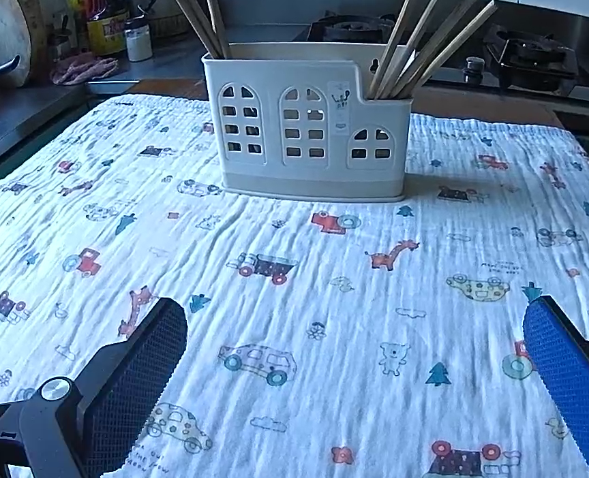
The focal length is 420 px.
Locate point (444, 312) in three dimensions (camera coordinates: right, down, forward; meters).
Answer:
(0.110, 0.057, 0.296)

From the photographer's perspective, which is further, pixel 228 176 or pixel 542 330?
pixel 228 176

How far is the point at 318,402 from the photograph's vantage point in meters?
0.252

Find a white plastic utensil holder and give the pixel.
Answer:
(305,125)

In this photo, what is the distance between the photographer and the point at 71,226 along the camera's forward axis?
40.7 centimetres

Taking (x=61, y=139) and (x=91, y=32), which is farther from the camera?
(x=91, y=32)

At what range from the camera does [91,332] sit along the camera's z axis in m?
0.302

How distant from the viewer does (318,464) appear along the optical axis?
21.9cm

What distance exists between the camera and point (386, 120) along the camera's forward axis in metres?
0.359

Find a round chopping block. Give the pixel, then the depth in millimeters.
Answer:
(6,24), 744 millimeters

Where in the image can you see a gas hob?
(524, 60)

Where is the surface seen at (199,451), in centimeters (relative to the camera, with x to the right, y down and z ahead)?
(-6.0, 12.9, 22.8)

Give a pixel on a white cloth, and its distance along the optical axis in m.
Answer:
[353, 265], 0.342 m

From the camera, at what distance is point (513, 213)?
0.386 meters

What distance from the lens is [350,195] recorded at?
1.356 ft

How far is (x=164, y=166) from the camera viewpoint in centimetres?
49.3

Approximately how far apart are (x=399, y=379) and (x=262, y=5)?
1183mm

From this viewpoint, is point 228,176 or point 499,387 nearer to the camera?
point 499,387

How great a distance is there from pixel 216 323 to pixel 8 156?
683mm

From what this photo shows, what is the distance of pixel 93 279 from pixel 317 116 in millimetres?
250

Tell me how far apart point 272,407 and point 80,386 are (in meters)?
0.192
